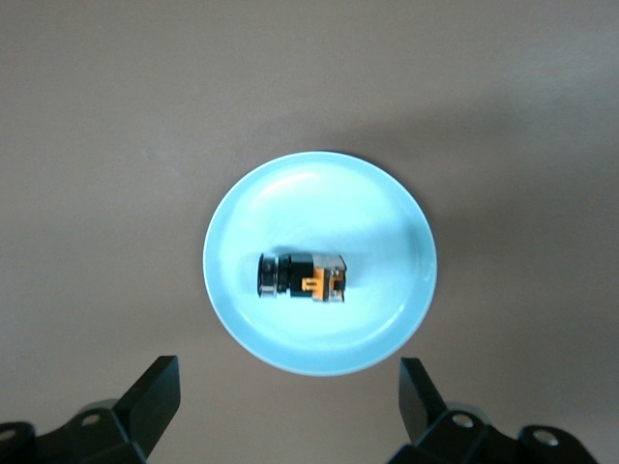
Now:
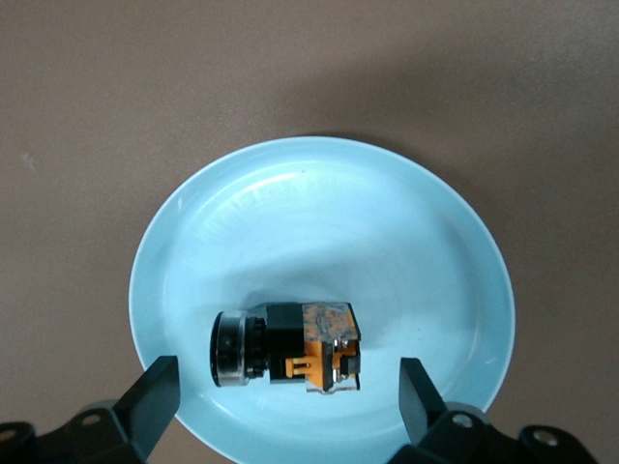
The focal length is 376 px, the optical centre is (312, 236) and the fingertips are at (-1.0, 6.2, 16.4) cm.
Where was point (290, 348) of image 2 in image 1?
[305, 272]
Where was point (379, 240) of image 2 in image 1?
[361, 217]
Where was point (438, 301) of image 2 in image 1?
[394, 258]
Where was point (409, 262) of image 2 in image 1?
[378, 232]
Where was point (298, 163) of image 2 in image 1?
[316, 167]
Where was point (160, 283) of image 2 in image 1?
[223, 236]
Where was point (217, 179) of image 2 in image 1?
[265, 173]
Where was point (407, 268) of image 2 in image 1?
[376, 235]
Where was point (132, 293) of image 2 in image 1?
[206, 242]
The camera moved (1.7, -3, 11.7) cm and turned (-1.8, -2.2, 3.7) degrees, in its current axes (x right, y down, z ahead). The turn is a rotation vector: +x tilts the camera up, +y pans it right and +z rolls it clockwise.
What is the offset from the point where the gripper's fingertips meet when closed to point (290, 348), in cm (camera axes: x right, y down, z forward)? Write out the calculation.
Match in image 1: (305, 272)
Lens distortion: small
Without the rotation = (305, 272) rotated by (1.8, 2.2, -3.7) degrees = (321, 260)
Shift in y = 260 - 348 = -88 px
Pixels from centre = 260 - 236 = 24 px
Depth = (focal length × move down - pixels from centre × move ahead) / shift = (376 × (-3) - 24 × 11.7) / (-88) = (-1128 - 280.8) / (-88) = -1408.8 / (-88) = 16.0 cm
Right of the camera = (x - centre x) × depth / focal length = (290 - 312) × 16.0 / 376 = -0.9 cm
Down from the camera = (y - centre y) × depth / focal length = (348 - 236) × 16.0 / 376 = 4.8 cm
Offset = (right, down, depth) - fingertips = (-0.9, 4.8, 16.0) - (-1.0, 6.2, 16.4) = (0.1, -1.4, -0.4) cm
Between the fingers? maybe
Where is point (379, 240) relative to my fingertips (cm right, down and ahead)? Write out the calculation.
Match in image 1: (361, 217)
Lens distortion: small
Without the rotation = (361, 217) rotated by (1.8, 2.2, -3.7) degrees = (374, 201)
Shift in y = 201 - 240 = -39 px
Pixels from centre = 201 - 236 = -35 px
Depth = (focal length × move down - pixels from centre × move ahead) / shift = (376 × (-3) - (-35) × 11.7) / (-39) = (-1128 - (-409.5)) / (-39) = -718.5 / (-39) = 18.4 cm
Right of the camera = (x - centre x) × depth / focal length = (379 - 312) × 18.4 / 376 = 3.3 cm
Down from the camera = (y - centre y) × depth / focal length = (240 - 236) × 18.4 / 376 = 0.2 cm
Offset = (right, down, depth) - fingertips = (3.3, 0.2, 18.4) - (-1.0, 6.2, 16.4) = (4.3, -6.0, 2.0) cm
Between the fingers? no
